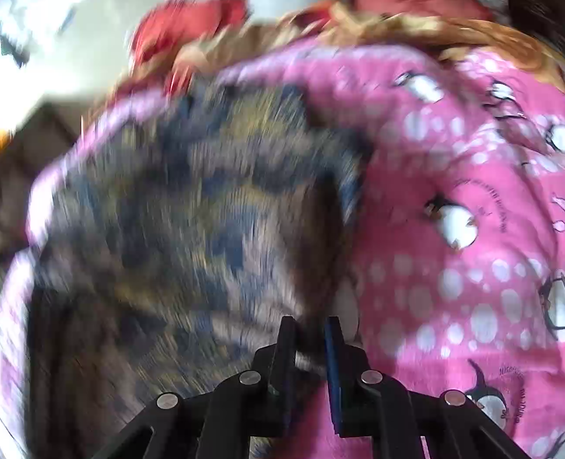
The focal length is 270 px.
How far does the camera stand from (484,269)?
0.14 m

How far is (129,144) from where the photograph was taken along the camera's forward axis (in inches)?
10.31

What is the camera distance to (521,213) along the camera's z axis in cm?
13.4

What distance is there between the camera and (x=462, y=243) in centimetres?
15.4

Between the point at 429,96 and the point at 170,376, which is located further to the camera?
the point at 429,96

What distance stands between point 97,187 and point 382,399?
33.6 centimetres

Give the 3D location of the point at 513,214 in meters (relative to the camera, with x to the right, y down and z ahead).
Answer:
(0.158, -0.015, 0.136)

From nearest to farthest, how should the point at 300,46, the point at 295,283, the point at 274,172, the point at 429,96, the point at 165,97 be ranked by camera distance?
the point at 295,283
the point at 274,172
the point at 429,96
the point at 300,46
the point at 165,97

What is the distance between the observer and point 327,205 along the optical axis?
0.483ft

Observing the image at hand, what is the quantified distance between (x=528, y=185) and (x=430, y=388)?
0.17 m

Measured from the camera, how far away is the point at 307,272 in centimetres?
13.7

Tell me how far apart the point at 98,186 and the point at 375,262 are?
30.6 centimetres

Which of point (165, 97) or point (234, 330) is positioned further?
point (165, 97)

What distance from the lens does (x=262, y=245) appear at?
15.1 centimetres

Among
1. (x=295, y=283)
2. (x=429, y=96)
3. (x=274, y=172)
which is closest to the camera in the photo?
(x=295, y=283)

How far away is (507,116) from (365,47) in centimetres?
19.9

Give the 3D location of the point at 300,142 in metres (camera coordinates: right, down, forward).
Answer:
(0.011, -0.056, 0.167)

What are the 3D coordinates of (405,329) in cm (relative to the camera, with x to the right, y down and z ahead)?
(7.3, 5.9, 14.1)

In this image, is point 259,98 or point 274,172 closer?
point 274,172

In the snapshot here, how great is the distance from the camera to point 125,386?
0.513ft

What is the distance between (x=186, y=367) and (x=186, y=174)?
0.475 feet

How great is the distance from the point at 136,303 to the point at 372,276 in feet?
0.59

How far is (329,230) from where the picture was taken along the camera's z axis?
145 mm
